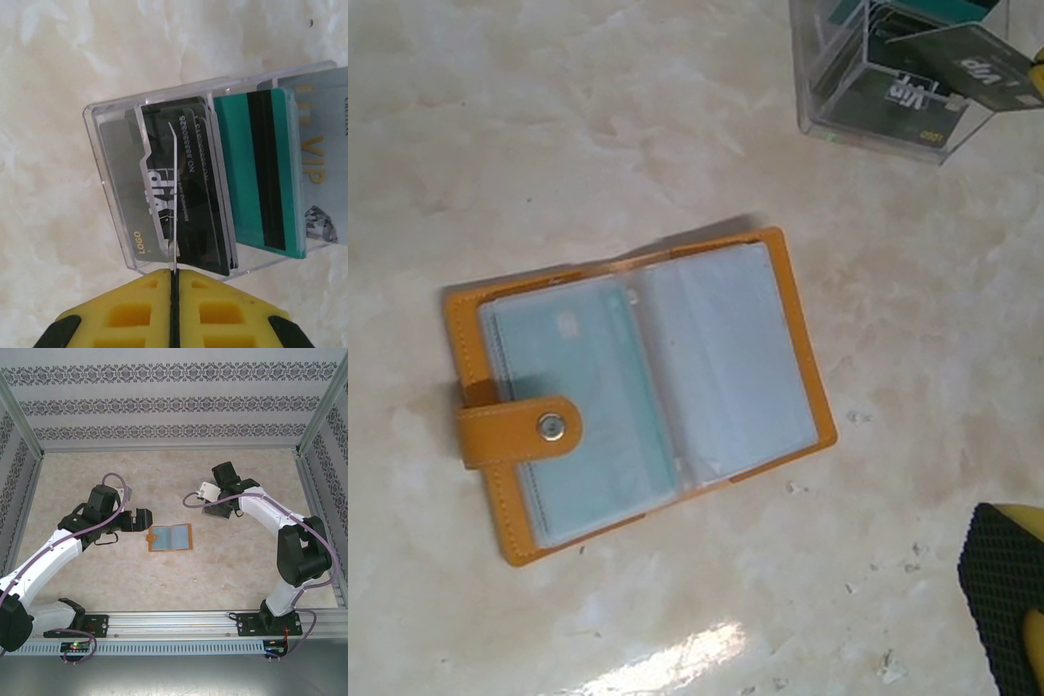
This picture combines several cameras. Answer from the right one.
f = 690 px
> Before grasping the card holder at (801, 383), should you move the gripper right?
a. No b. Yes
b
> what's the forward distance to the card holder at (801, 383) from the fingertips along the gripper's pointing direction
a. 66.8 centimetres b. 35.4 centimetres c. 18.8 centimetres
c
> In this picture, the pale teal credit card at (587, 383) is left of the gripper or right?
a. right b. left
b
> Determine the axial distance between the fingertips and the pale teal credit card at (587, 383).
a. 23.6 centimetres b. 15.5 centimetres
b
